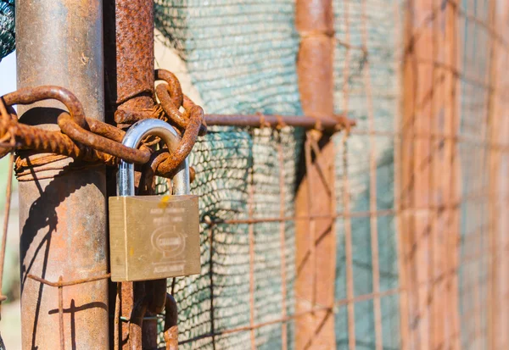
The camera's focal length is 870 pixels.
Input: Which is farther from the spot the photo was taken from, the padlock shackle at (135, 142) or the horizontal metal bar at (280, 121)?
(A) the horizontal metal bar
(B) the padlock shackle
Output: A
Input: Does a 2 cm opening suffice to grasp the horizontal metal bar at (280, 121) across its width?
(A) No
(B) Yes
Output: B
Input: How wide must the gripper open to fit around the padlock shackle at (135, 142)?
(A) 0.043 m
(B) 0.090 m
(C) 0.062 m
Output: A
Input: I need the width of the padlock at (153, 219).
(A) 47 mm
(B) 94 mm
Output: A
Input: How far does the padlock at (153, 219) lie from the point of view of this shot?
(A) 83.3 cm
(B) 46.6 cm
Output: B
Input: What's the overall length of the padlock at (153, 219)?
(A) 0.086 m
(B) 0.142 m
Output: A
